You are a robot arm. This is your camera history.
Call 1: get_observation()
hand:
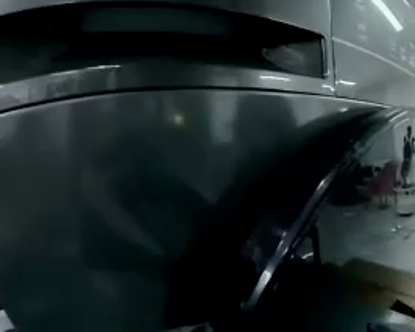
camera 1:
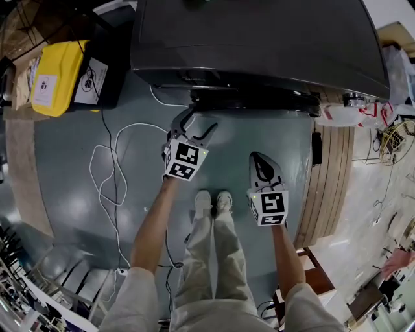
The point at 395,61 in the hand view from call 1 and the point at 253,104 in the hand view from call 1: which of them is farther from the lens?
the point at 395,61 in the hand view from call 1
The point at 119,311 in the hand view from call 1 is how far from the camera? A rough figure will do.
12 cm
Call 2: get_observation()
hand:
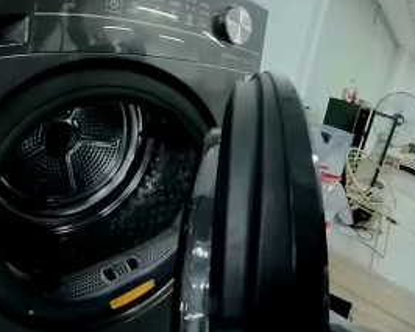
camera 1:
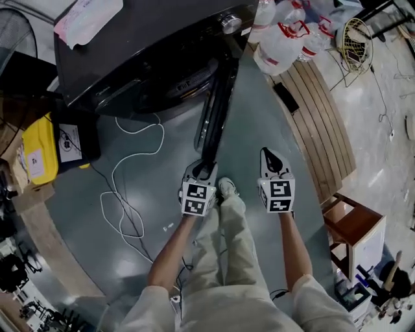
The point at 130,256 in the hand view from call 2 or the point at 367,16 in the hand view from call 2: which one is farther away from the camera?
the point at 367,16 in the hand view from call 2
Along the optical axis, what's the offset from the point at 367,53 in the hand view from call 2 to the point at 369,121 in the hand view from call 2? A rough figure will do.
-72 cm
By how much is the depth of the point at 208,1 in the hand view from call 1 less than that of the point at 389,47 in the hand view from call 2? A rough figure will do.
333 cm
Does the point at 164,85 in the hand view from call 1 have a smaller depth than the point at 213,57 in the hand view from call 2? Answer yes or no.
yes
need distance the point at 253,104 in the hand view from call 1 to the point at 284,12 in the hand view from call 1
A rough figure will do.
6 cm
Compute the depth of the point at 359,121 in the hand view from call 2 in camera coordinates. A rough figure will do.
208 cm
